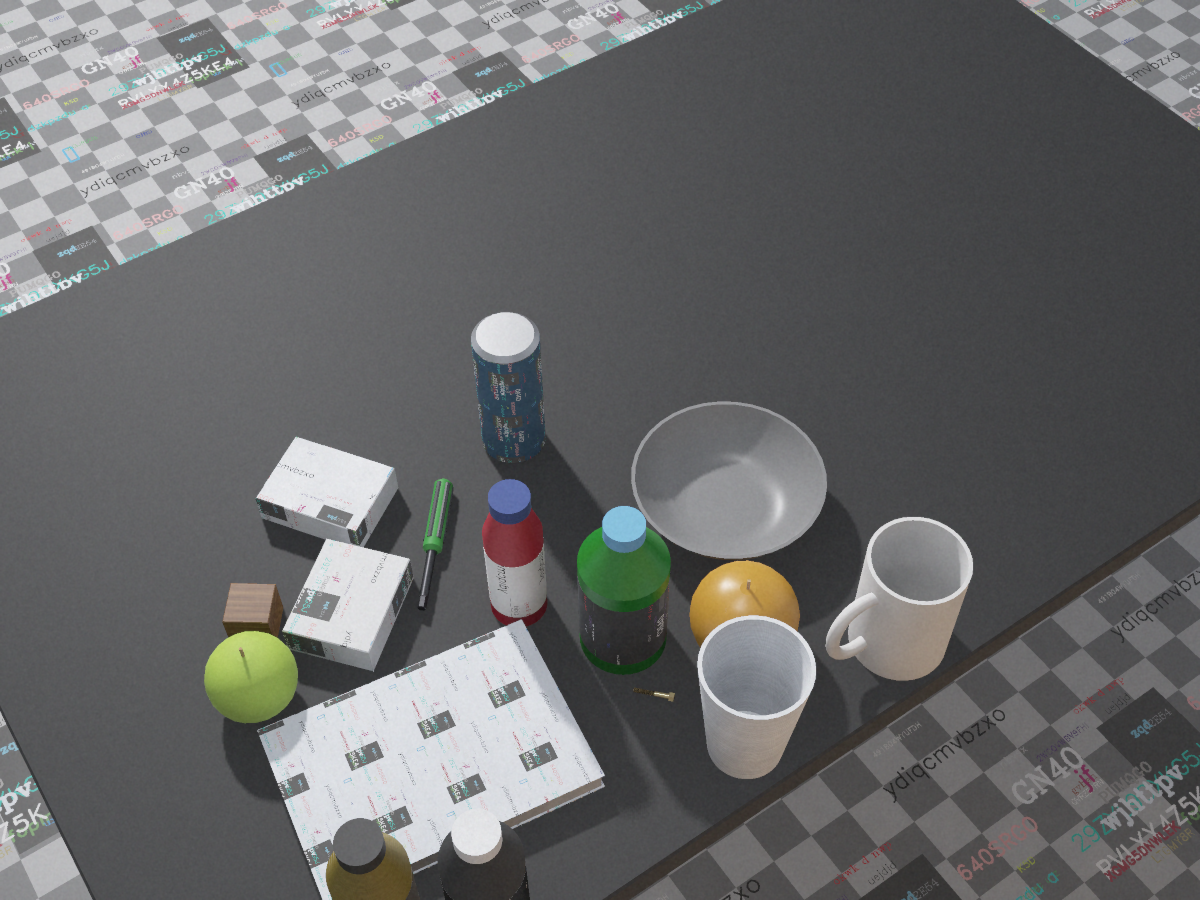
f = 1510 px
lens-to-pixel (1133, 69) distance (inches): 99.9
the mug at (895, 620) / the cup at (753, 684) distance (inches): 4.4
depth at pixel (981, 414) (inches): 50.3
camera range gap pixel (521, 298) over the cup at (753, 684) (inches): 11.2
the box at (327, 493) z-depth (inches): 47.1
depth to the mug at (895, 620) (inches): 41.8
the screwdriver at (435, 533) depth (inches): 46.7
depth to pixel (766, 706) (inches): 42.9
